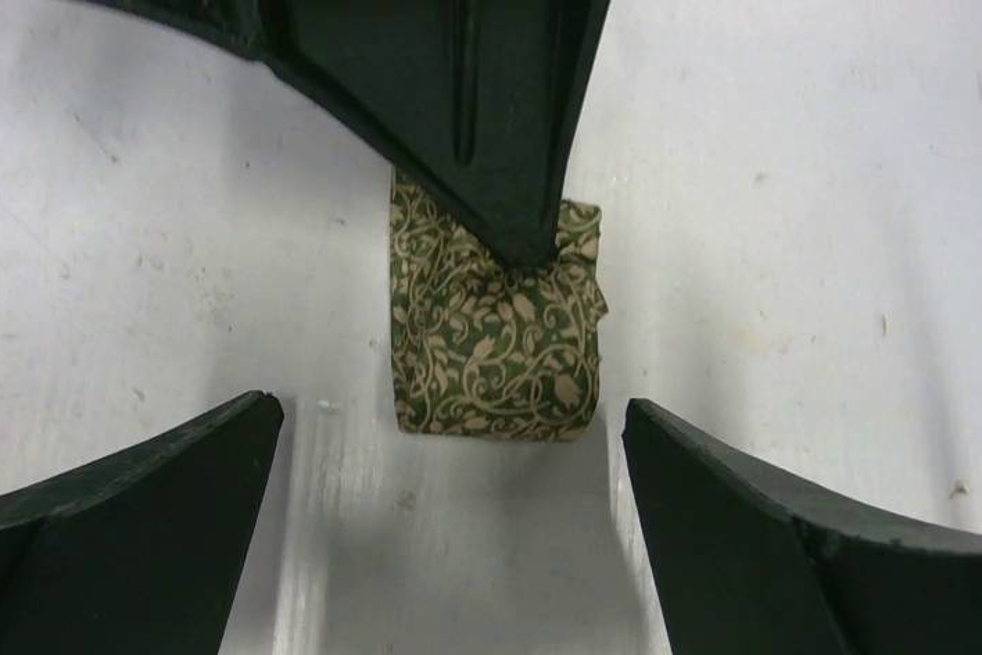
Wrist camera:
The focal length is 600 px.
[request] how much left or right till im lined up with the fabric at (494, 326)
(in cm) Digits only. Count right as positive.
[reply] +1.1
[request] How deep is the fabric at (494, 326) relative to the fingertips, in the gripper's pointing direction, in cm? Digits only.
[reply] 1.2
